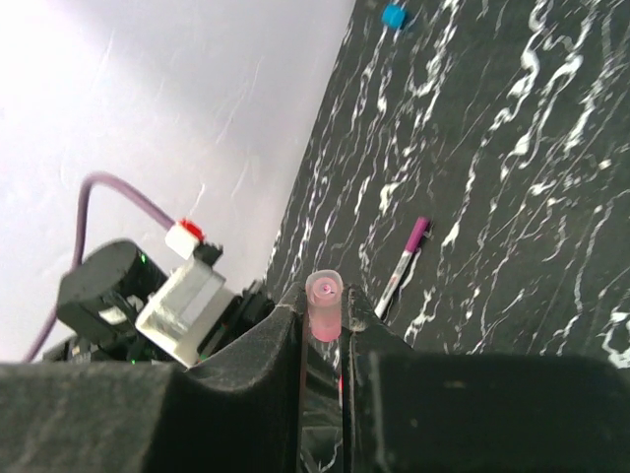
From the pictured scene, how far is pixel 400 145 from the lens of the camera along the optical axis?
21.03 inches

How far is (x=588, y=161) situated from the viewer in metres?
0.33

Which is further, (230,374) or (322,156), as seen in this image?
(322,156)

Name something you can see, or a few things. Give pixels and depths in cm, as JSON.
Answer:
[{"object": "cap", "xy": [323, 306], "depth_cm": 14.1}]

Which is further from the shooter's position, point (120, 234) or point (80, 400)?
point (120, 234)

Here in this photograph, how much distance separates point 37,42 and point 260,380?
68.7cm

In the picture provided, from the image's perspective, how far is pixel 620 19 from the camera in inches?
12.90

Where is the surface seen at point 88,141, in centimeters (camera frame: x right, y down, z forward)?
(-32.8, -13.8, 64.6)

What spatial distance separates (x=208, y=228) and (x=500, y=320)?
21.19 inches

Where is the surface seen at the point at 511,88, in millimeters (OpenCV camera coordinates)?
(194, -146, 406)

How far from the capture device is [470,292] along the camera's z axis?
0.40 meters

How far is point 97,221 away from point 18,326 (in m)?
0.20

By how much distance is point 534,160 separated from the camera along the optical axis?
1.213 ft

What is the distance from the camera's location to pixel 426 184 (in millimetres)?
481

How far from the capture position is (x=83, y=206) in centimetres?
66.1

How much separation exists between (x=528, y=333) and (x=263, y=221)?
1.784ft

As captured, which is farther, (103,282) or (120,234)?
(120,234)

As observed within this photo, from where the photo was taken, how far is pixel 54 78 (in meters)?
0.61
